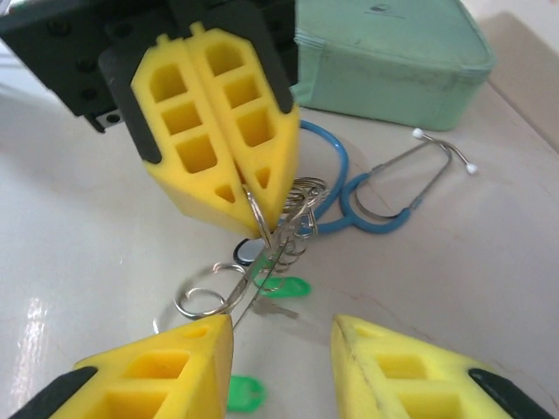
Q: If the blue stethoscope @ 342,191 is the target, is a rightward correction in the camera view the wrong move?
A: No.
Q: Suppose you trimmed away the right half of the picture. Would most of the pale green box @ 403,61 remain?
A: No.
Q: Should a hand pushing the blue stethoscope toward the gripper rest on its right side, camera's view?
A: Yes.
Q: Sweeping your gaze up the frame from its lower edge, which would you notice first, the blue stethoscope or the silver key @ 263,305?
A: The silver key.
